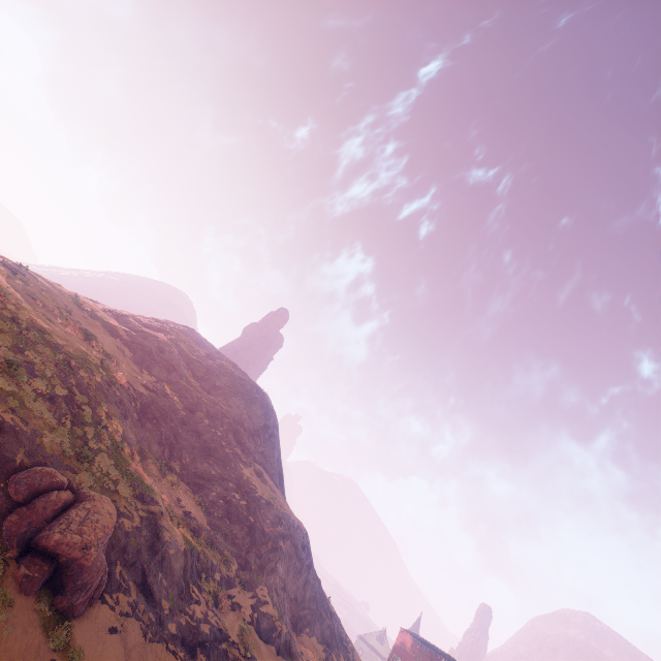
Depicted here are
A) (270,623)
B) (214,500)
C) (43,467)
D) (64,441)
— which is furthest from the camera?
(214,500)

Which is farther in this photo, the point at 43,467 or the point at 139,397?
the point at 139,397

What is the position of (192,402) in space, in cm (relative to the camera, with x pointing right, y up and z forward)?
(-1619, -843, 3881)

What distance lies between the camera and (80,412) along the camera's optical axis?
19.7 m

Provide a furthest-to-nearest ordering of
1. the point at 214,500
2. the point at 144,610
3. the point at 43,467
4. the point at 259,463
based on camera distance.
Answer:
the point at 259,463, the point at 214,500, the point at 144,610, the point at 43,467

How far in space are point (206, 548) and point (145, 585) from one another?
809cm

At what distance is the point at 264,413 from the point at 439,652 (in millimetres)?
43987

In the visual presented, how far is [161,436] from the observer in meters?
30.1

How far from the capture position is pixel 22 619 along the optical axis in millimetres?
10617

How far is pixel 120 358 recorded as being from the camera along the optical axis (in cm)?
3189

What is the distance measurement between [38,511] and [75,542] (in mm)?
1874

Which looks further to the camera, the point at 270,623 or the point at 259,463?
the point at 259,463

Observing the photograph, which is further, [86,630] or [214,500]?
[214,500]

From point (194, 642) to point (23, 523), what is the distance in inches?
453

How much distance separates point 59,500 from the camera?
13.3 m

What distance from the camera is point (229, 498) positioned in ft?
103

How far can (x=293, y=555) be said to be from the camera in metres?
35.4

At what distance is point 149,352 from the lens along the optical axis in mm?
38719

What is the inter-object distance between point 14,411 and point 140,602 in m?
10.6

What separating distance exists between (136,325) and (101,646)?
3690cm

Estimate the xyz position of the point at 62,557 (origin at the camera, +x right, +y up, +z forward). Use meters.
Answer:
(-9.88, -8.35, 12.18)

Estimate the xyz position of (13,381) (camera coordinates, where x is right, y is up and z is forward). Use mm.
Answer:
(-15288, -2469, 15961)

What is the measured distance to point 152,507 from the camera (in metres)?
20.0
